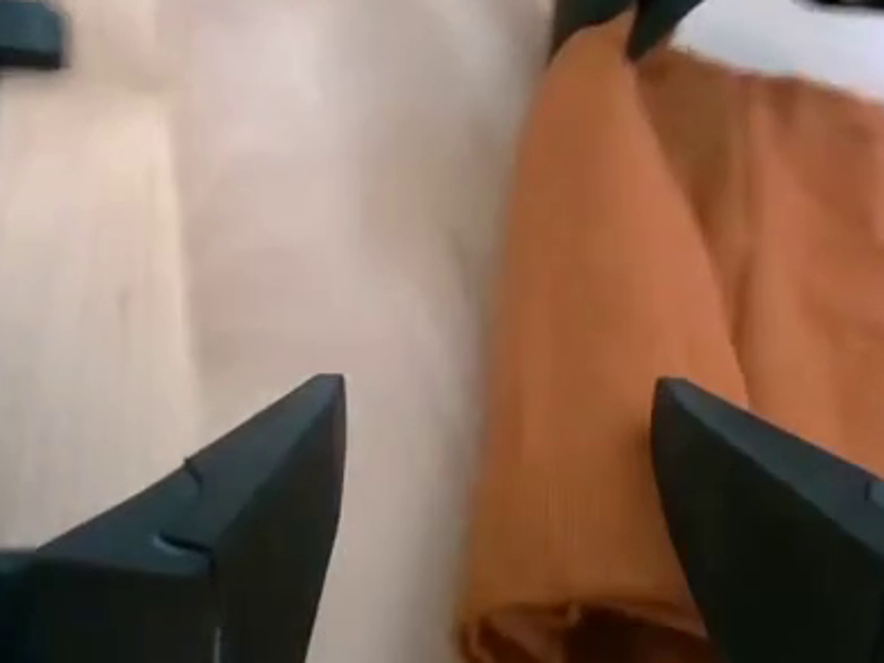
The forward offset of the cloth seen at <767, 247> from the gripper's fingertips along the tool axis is 10.3 centimeters.
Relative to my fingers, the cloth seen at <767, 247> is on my right.
